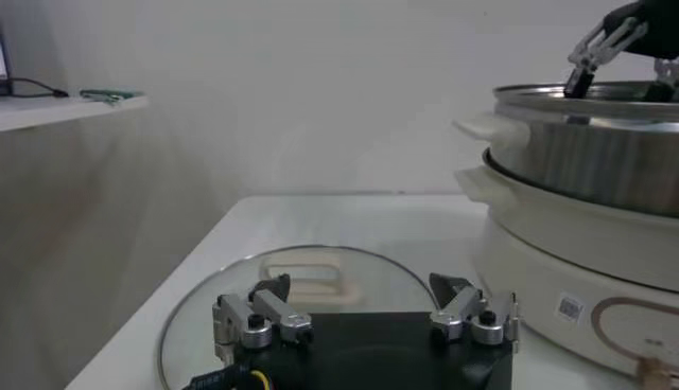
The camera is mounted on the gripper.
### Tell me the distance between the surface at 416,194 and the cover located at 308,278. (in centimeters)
40.1 cm

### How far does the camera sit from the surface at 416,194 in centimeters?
70.0 cm

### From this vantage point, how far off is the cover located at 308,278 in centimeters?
35.4 cm

